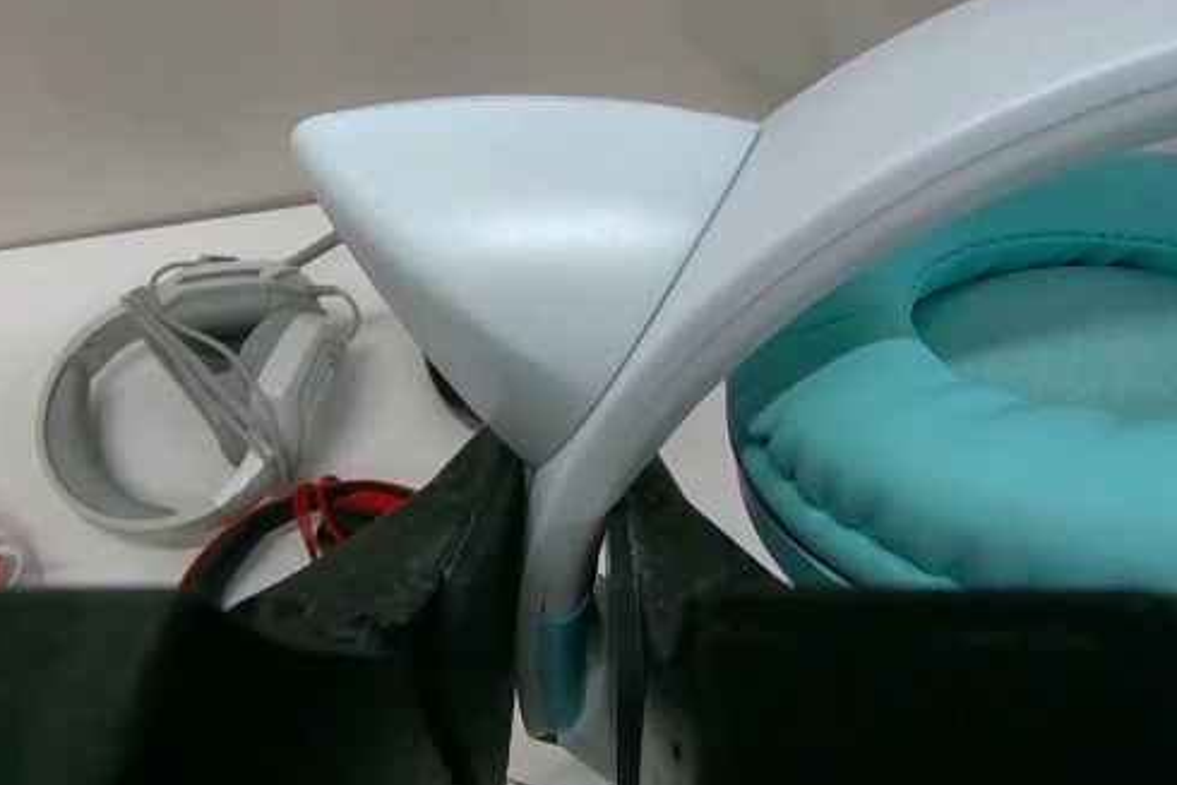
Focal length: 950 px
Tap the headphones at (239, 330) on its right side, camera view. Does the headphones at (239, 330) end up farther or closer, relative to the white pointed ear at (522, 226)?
farther

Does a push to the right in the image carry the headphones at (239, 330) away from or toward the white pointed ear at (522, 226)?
toward

